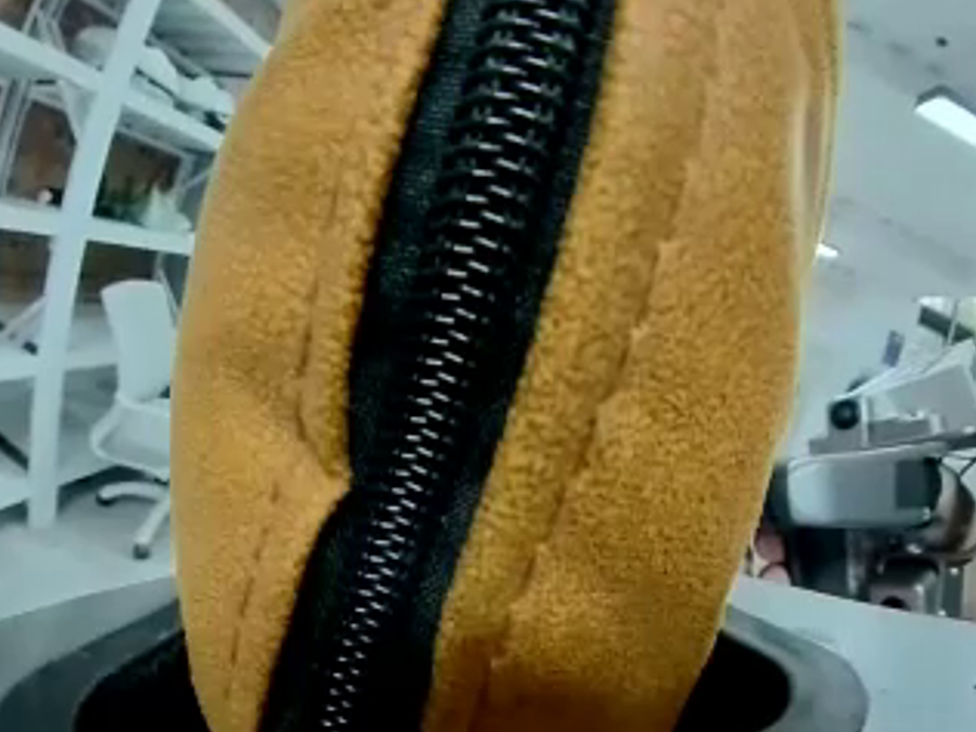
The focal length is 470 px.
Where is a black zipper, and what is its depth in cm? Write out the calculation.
Location: (464, 233)
Edges: (358, 321), (522, 366)
Apparent span = sqrt((522 - 358)**2 + (366 - 321)**2) = 170 px
True span ~ 2.5 cm
Distance = focal length * true span / apparent span = 470 * 2.5 / 170 = 6.9 cm
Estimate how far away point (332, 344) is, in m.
0.07
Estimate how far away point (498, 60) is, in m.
0.07
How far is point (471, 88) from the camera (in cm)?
6.9
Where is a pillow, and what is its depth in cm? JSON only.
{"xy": [511, 168], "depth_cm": 6.8}
